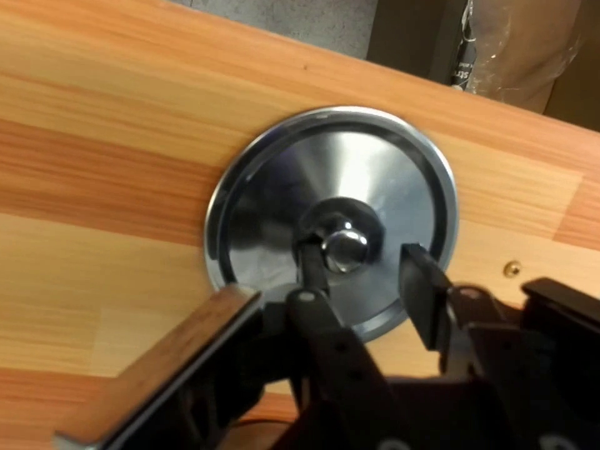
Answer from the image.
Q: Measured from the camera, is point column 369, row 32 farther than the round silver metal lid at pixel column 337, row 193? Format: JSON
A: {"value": true}
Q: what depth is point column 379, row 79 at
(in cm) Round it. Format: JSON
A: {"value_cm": 16}
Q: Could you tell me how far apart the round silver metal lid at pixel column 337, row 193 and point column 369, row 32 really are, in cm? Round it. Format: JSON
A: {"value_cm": 64}
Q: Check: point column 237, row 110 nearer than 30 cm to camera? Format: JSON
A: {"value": true}
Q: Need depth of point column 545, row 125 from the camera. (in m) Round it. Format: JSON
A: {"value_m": 0.18}
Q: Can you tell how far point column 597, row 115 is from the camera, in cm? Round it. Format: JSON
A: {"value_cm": 73}
